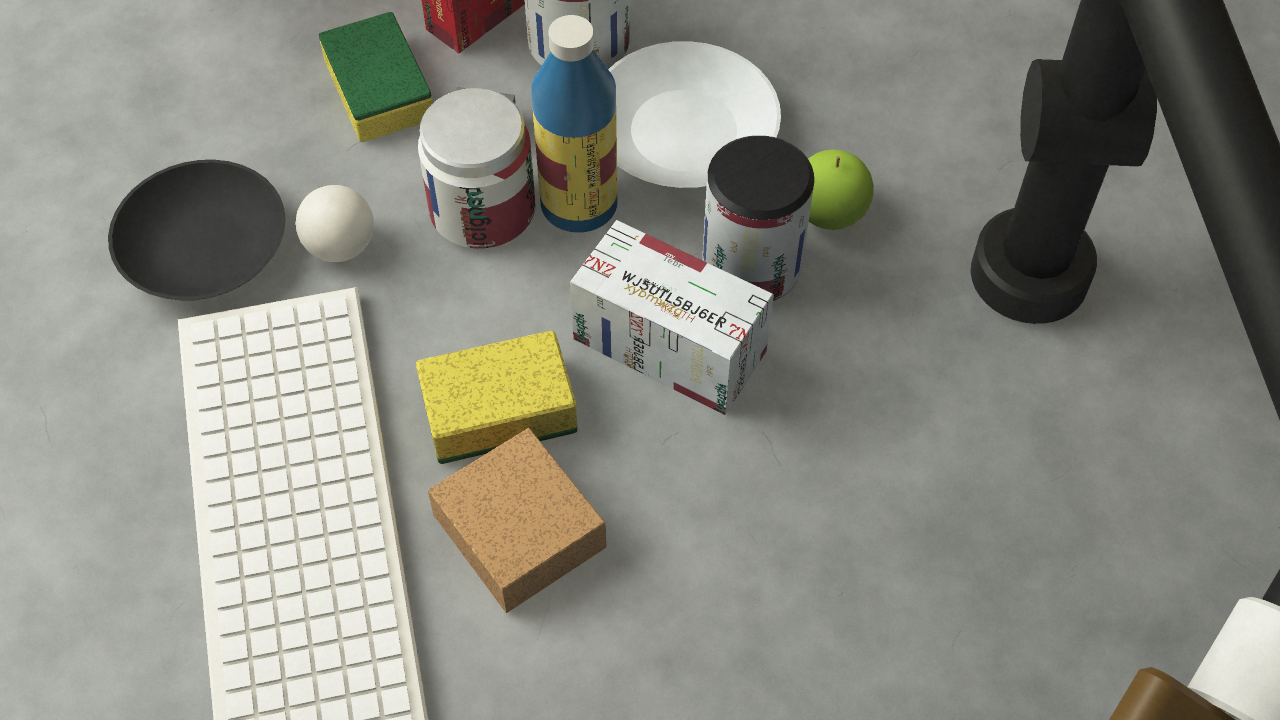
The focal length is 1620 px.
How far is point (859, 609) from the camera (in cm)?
106.1
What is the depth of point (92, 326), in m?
1.179
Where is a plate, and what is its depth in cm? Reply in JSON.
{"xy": [687, 109], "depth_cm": 128.5}
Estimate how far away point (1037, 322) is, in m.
1.175
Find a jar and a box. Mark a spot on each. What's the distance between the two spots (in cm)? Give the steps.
Jar: at (477, 168), depth ≈ 113.6 cm
Box: at (518, 519), depth ≈ 105.3 cm
Offset across the image ≈ 24.1 cm
Depth offset = 113.6 - 105.3 = 8.3 cm
Distance = √(offset across the image² + depth offset²) = √(24.1² + 8.3²) = 25.5 cm
